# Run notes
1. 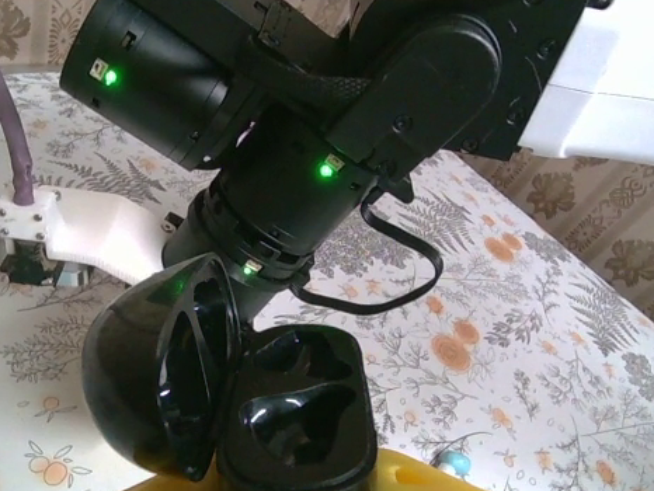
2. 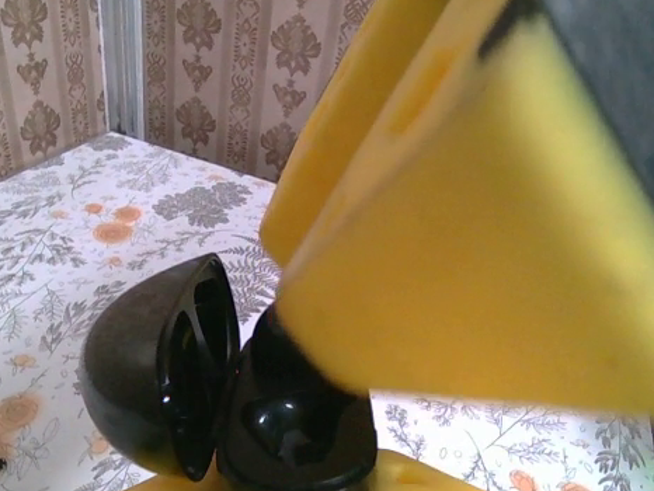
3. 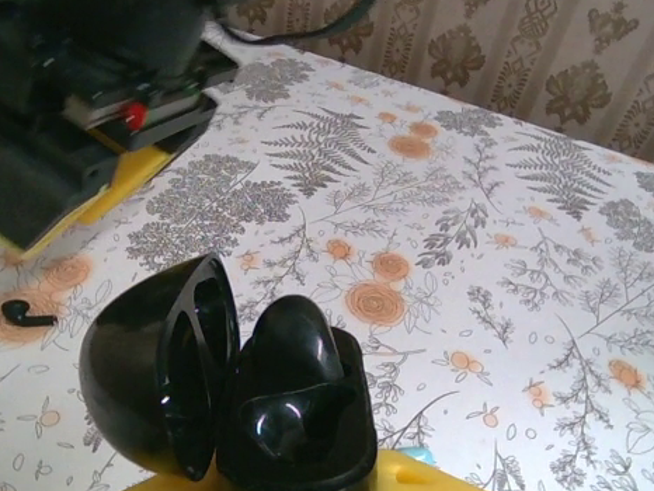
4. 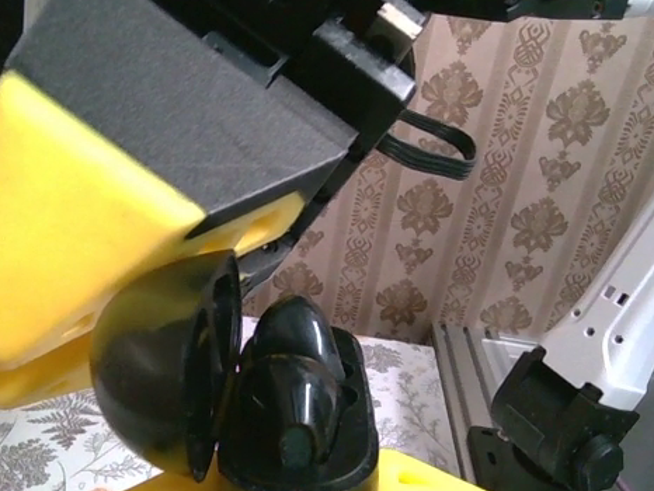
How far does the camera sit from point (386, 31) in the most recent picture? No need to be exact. 11 centimeters
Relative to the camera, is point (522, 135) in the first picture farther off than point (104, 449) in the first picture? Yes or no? no
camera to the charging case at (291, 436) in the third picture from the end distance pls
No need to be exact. 7 centimeters
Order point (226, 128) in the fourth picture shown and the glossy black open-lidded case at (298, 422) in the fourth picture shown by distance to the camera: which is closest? the glossy black open-lidded case at (298, 422) in the fourth picture shown
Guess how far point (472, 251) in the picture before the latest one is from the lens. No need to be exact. 42 centimeters
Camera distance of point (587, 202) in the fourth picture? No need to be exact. 68 centimeters
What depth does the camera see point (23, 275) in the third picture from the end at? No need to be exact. 48 centimeters
